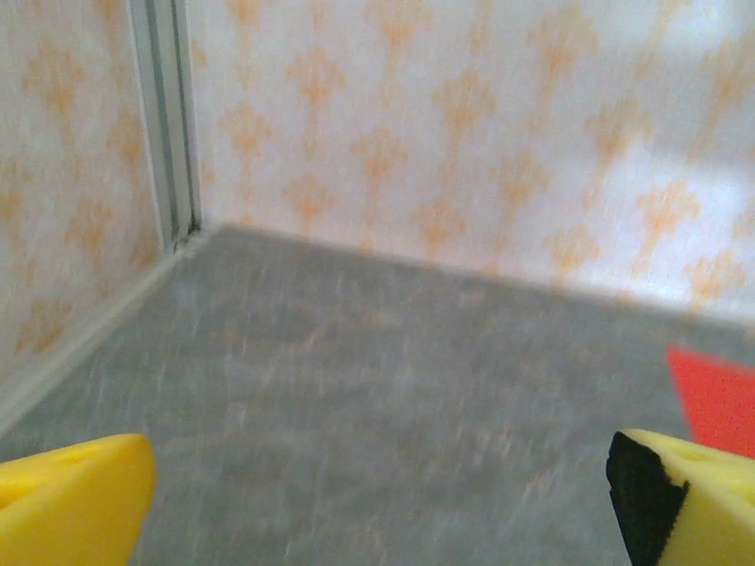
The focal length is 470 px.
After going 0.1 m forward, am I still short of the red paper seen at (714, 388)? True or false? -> true
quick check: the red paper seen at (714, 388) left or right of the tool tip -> Should be right.
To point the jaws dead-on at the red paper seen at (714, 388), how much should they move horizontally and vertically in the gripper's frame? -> The gripper should go 0.278 m to the right and 0.171 m down.
